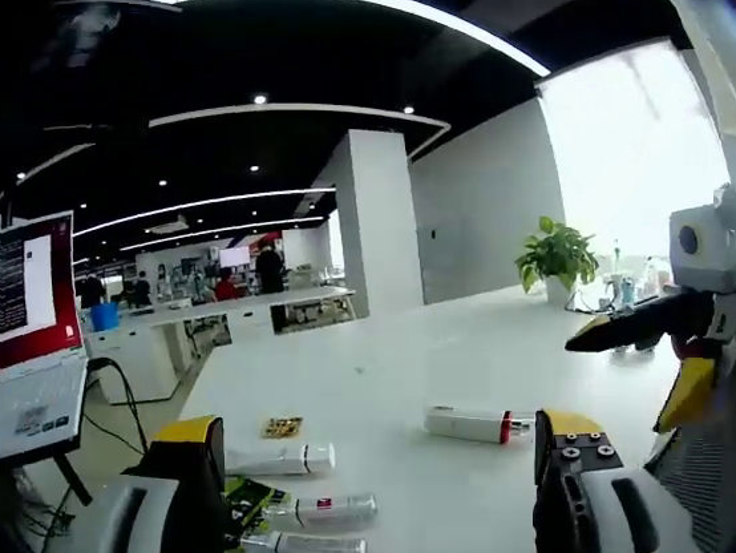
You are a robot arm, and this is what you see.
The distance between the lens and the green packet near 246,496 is 0.8 feet.
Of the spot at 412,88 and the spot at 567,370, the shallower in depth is the spot at 567,370.
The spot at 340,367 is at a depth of 2.3 feet.
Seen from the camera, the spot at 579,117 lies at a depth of 5.7 feet.
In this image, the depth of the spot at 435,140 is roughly 12.2 feet.
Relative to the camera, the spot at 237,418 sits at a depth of 1.5 feet.
